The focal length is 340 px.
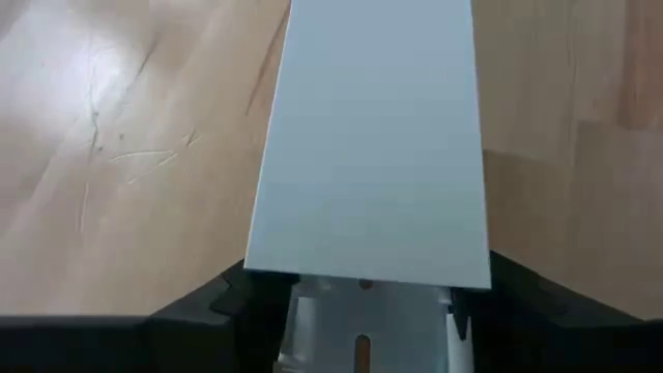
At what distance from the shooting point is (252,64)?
158mm

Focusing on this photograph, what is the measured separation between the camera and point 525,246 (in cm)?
11.2

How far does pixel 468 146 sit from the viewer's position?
0.078 metres

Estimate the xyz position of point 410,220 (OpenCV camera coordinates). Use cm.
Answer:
(1.7, 0.7, 7.4)

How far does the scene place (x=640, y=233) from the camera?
108 millimetres

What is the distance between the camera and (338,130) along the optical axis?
82 millimetres

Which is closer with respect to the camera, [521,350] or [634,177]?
[521,350]

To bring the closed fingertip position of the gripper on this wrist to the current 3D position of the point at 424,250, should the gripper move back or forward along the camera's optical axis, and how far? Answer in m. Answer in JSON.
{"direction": "back", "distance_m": 0.038}

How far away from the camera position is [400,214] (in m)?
0.074

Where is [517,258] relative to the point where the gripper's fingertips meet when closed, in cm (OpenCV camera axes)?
(5.1, 0.4, 0.1)

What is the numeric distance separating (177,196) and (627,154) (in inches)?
6.71

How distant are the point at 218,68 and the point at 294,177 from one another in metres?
0.109

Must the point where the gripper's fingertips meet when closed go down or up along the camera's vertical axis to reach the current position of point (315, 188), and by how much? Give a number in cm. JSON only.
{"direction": "up", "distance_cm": 1.9}

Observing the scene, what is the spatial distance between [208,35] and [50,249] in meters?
0.121

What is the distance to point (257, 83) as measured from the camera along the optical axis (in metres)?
0.153

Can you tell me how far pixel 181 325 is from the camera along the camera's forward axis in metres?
0.043

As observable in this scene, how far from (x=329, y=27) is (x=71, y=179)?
13.6 cm

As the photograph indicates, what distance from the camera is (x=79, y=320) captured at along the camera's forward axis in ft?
0.116

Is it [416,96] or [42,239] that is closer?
[416,96]

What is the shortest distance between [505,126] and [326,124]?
82 millimetres

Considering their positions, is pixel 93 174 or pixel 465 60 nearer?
pixel 465 60

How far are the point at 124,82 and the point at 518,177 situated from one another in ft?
0.603

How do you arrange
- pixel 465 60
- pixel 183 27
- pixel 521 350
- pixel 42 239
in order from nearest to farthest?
pixel 521 350 < pixel 465 60 < pixel 42 239 < pixel 183 27

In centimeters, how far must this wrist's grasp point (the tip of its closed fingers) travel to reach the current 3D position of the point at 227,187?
6.3

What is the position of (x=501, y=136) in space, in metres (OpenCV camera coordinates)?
(0.064, -0.020, 0.127)

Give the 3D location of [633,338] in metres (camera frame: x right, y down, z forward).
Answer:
(0.039, 0.019, 0.043)

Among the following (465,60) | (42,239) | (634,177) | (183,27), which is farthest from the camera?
(183,27)
